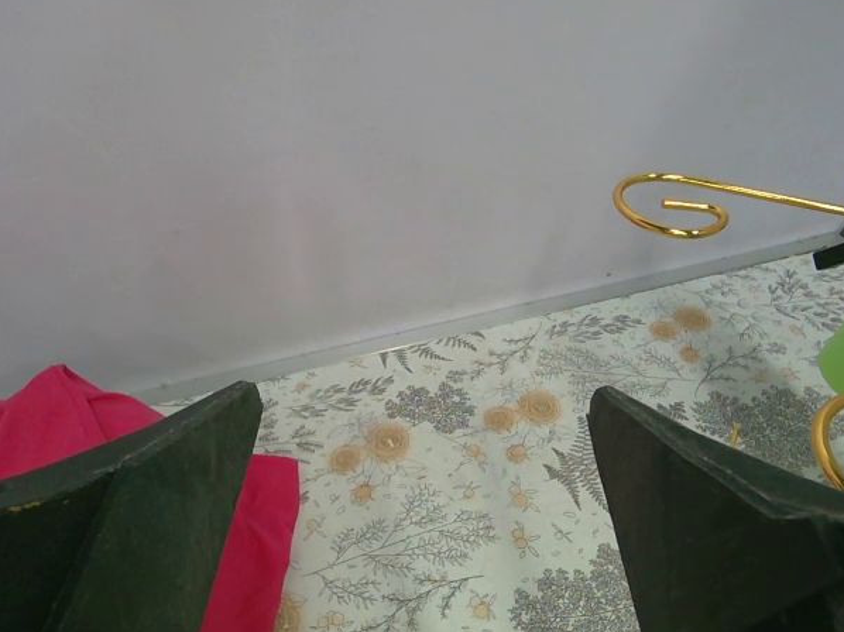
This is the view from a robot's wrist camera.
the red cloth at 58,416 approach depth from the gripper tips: 10.4 centimetres.
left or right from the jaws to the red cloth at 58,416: Left.
